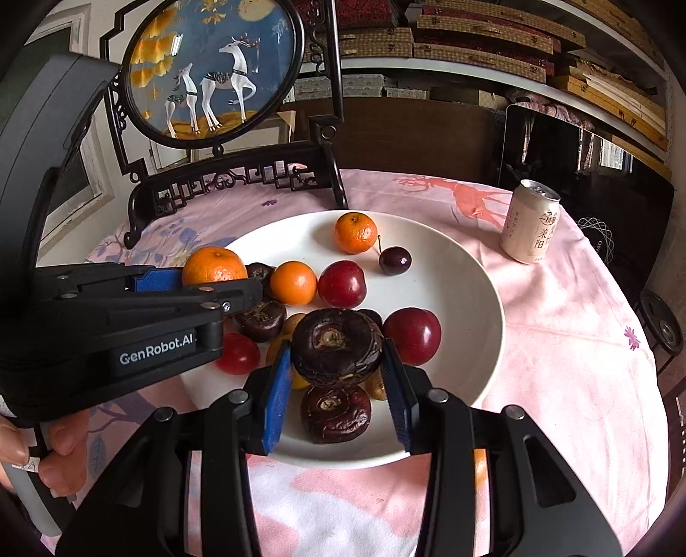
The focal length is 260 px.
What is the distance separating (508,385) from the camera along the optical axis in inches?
6.11

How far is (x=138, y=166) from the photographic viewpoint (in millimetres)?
335

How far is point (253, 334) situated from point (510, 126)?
98.4 cm

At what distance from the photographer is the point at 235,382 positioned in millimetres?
163

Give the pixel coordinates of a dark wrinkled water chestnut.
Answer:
(337, 345)

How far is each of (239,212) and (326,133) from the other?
18.5 centimetres

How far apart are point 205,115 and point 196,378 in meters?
0.376

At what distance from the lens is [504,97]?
2.417ft

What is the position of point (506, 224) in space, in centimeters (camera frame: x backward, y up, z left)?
(-26.7, 6.7, -20.2)

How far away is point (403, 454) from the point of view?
0.103 meters

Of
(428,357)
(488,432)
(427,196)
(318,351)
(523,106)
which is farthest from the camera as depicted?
(523,106)

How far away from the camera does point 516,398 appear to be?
0.146 meters

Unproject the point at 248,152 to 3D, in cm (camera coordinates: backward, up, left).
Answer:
(-36.4, 20.0, 14.4)

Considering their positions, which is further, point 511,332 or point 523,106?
point 523,106

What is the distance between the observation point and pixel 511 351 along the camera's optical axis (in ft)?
0.574

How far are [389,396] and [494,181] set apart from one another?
3.335 ft

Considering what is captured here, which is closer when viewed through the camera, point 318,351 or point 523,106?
point 318,351

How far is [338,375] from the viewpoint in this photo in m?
0.102
